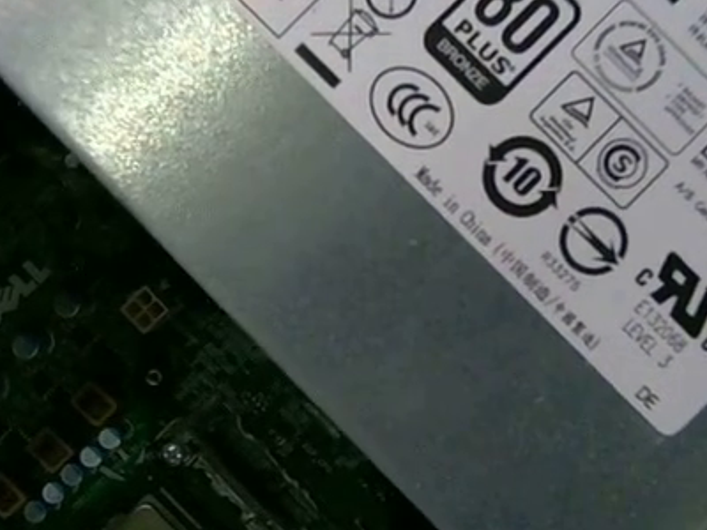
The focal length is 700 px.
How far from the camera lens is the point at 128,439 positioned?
0.669 ft

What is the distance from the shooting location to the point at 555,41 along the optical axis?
0.060m

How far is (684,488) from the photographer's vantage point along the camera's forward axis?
60 mm

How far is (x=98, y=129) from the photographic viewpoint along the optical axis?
0.061 meters

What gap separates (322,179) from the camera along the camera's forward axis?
0.061 metres

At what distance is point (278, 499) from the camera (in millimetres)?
205

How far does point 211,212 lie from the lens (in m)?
0.061

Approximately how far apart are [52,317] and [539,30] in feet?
0.598

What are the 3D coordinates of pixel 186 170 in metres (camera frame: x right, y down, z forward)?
(-0.015, -0.008, 0.061)

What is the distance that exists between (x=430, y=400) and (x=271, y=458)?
154 mm

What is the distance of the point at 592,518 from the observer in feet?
0.199

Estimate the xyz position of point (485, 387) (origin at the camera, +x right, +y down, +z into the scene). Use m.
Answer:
(0.011, 0.011, 0.061)

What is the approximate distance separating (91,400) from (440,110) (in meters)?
0.172

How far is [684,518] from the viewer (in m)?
0.060

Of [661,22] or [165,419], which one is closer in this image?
[661,22]

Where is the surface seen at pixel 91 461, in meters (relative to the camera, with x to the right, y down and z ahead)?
(-0.073, 0.055, 0.198)

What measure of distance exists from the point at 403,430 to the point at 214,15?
40mm

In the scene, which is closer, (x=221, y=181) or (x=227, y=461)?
(x=221, y=181)

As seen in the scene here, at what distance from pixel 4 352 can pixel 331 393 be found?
0.579 ft

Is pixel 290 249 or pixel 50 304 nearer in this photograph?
pixel 290 249
